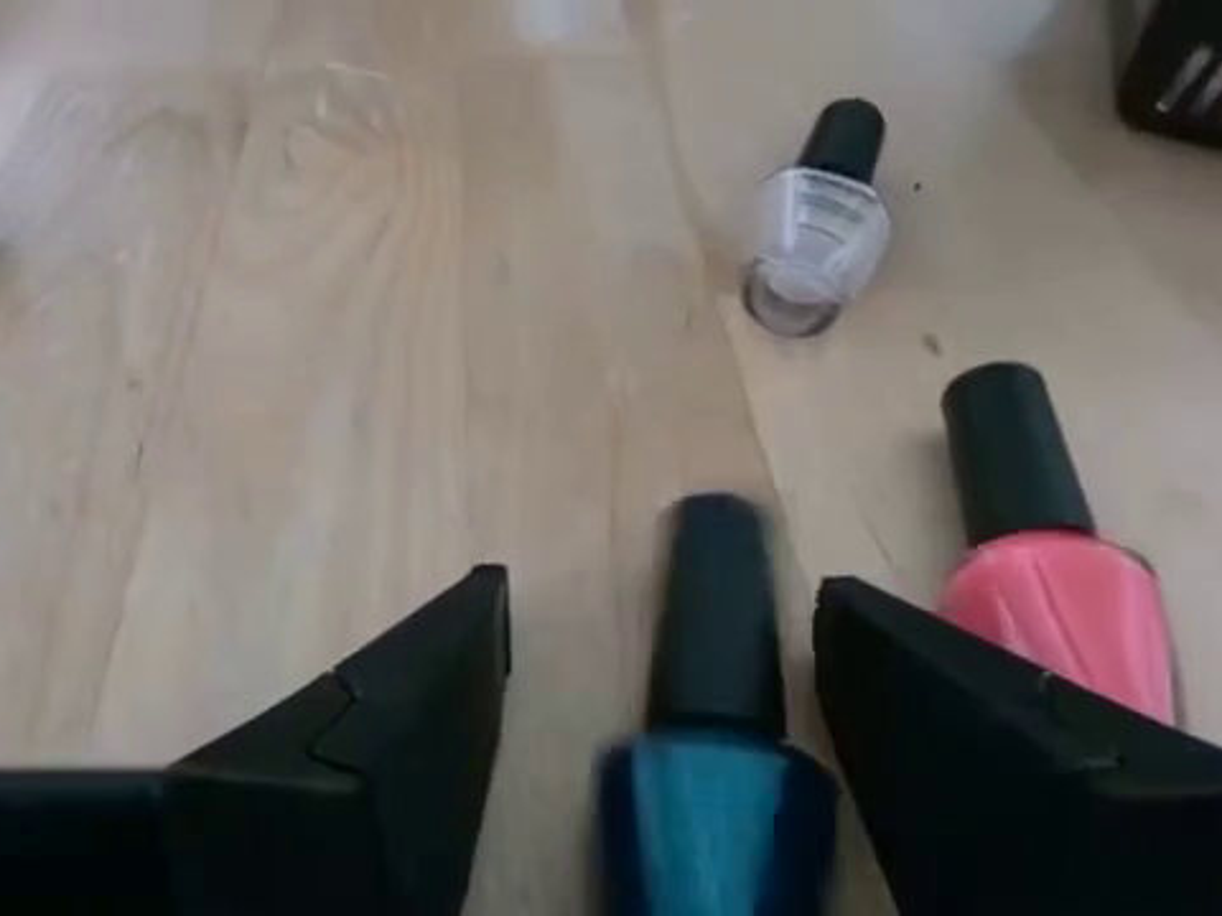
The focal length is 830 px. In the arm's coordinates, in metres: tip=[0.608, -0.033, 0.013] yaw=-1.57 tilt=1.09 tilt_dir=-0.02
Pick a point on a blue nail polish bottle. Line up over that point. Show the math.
Blue nail polish bottle: at (711, 802)
Going straight down, the gripper lands at: (657, 603)
Gap right in the image ≈ 0.003 m
Gap up in the image ≈ -0.028 m
Image right, in the arm's axes = (cos(yaw), sin(yaw)) = (cos(-1.57), sin(-1.57)) = (0.001, -1.000)
Image up, in the arm's axes = (-sin(yaw), cos(yaw)) = (1.000, 0.001)
Move = gap right × image right + gap up × image up = 0.003 × (0.001, -1.000) + (-0.028) × (1.000, 0.001) = (-0.028, -0.003) m
Target = tip + move = (0.608, -0.033) + (-0.028, -0.003) = (0.580, -0.036) m
Distance to move = √((-0.028)² + (-0.003)²) = 0.028 m
Lined up before moving (within 0.02 m)? 0.028 ≥ 0.02, so no
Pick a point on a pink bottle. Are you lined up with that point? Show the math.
Pink bottle: at (1055, 599)
Going straight down, the gripper lands at: (657, 603)
Gap right in the image ≈ 0.046 m
Gap up in the image ≈ -0.005 m
Image right, in the arm's axes = (cos(yaw), sin(yaw)) = (cos(-1.57), sin(-1.57)) = (0.001, -1.000)
Image up, in the arm's axes = (-sin(yaw), cos(yaw)) = (1.000, 0.001)
Move = gap right × image right + gap up × image up = 0.046 × (0.001, -1.000) + (-0.005) × (1.000, 0.001) = (-0.005, -0.046) m
Target = tip + move = (0.608, -0.033) + (-0.005, -0.046) = (0.603, -0.079) m
Distance to move = √((-0.005)² + (-0.046)²) = 0.046 m
Lined up (within 0.02 m)? 0.046 ≥ 0.02, so no
